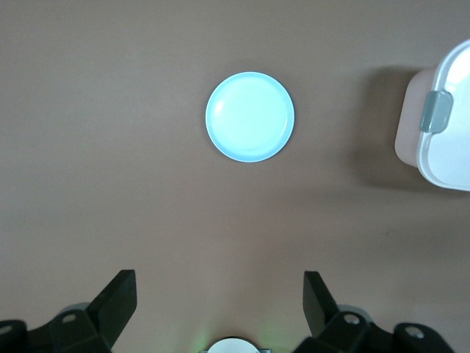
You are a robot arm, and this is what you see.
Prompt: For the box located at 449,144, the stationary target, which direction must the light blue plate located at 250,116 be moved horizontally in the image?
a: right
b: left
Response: a

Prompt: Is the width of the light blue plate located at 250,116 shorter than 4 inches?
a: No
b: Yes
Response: a

